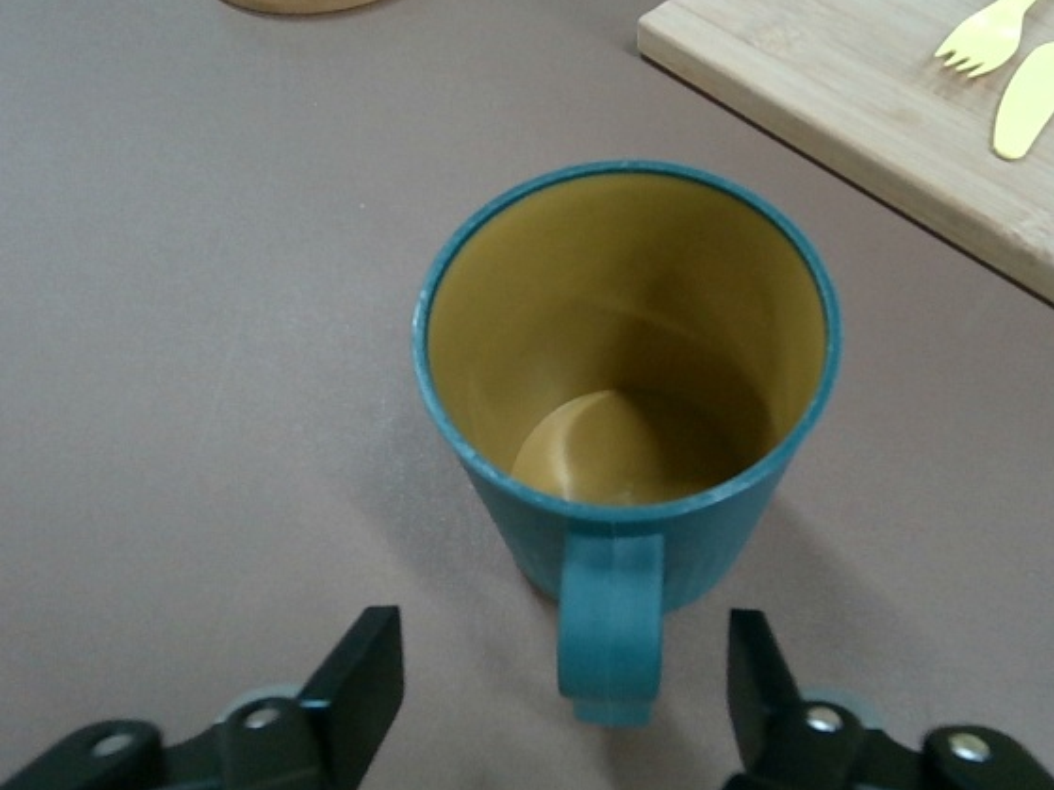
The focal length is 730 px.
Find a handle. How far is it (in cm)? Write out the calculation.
Location: (609, 625)
Opposite edges: (560, 627), (660, 630)
Apparent span = sqrt((660 - 560)^2 + (630 - 627)^2) = 100 px
Physical span: about 1.7 cm
Depth = focal length * physical span / apparent span = 730 * 1.7 / 100 = 12.4 cm
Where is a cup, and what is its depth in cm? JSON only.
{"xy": [626, 338], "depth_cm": 21.3}
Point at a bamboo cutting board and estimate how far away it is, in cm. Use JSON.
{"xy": [815, 32], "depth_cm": 31.3}
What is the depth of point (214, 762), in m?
0.106
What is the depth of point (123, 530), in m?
0.222
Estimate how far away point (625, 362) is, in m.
0.225
